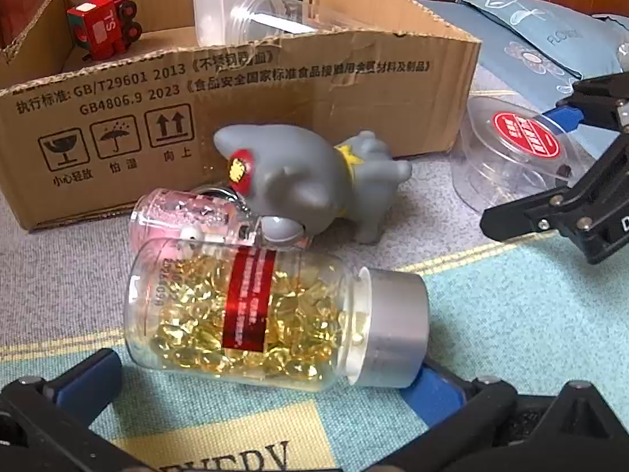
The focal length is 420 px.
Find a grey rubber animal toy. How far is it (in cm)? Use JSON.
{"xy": [300, 189], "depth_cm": 14.5}
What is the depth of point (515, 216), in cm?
17.7
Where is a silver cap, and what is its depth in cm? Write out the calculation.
Pixel: (395, 329)
Endpoints: (385, 387), (397, 272)
Size in pixels = sqrt((397 - 385)^2 + (387 - 272)^2) = 116 px
Actual size ≈ 3.6 cm
Depth = focal length * actual size / size in pixels = 420 * 3.6 / 116 = 13.0 cm
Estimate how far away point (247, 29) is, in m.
0.234
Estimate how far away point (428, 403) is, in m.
0.115
